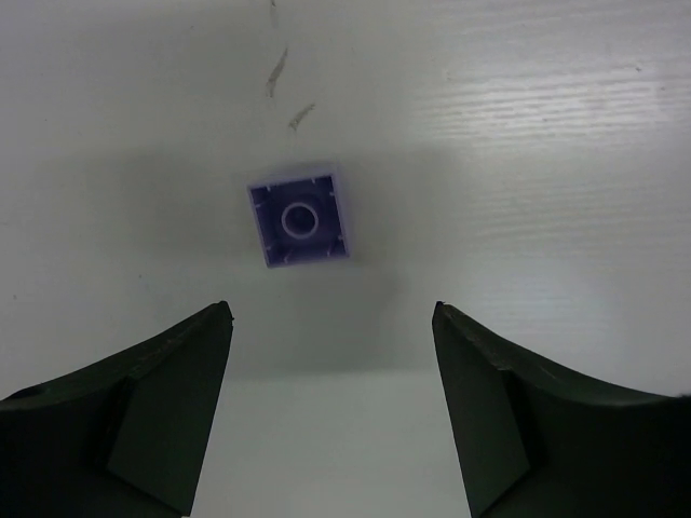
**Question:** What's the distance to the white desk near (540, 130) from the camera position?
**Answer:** Maybe 6.0 in.

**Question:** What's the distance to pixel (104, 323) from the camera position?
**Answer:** Maybe 7.8 in.

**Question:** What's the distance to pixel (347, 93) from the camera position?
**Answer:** Maybe 6.1 in.

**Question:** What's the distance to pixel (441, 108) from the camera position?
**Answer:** Maybe 6.0 in.

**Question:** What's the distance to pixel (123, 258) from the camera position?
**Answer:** Maybe 7.3 in.

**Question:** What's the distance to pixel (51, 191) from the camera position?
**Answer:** Maybe 7.0 in.

